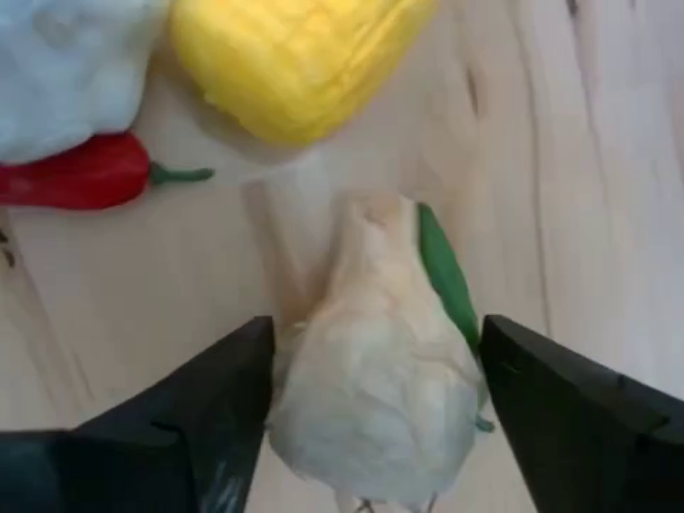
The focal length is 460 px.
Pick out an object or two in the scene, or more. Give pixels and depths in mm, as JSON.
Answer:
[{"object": "small cream garlic", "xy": [371, 362], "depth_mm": 83}, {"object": "red chili", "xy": [30, 180], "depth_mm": 87}]

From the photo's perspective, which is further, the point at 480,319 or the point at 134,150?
the point at 480,319

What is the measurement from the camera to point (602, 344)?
5.52 inches

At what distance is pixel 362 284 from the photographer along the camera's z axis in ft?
0.31

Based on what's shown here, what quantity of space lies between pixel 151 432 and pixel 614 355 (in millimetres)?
137

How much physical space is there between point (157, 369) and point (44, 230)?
40 millimetres

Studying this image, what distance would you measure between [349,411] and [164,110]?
7.7cm

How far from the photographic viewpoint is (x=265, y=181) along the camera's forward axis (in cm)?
11.2

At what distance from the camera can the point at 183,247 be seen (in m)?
0.11

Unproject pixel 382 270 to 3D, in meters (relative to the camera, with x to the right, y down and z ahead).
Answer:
(0.008, 0.003, 0.096)

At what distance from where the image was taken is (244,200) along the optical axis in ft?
0.36

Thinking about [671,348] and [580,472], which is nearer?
[580,472]

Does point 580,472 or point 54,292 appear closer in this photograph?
point 580,472

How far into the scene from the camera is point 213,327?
11.0 cm

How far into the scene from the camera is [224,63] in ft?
0.26

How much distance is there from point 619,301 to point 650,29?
82mm

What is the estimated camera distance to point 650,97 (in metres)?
0.14

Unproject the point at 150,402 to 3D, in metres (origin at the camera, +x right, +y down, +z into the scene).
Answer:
(-0.027, 0.021, 0.065)
